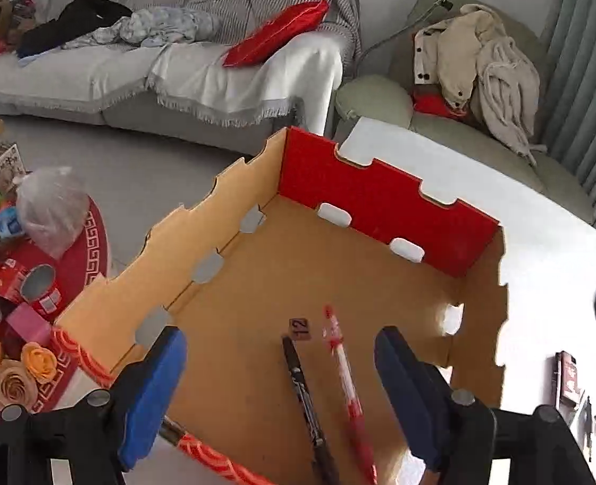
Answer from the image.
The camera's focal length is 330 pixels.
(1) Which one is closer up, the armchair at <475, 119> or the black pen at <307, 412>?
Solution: The black pen
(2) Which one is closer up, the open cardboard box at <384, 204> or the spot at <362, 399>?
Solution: The spot at <362, 399>
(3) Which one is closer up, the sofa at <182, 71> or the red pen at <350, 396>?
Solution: The red pen
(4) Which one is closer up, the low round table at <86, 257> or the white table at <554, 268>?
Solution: The white table
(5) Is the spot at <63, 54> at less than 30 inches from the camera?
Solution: No
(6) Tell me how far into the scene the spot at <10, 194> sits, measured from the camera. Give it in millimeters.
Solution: Approx. 495 millimeters
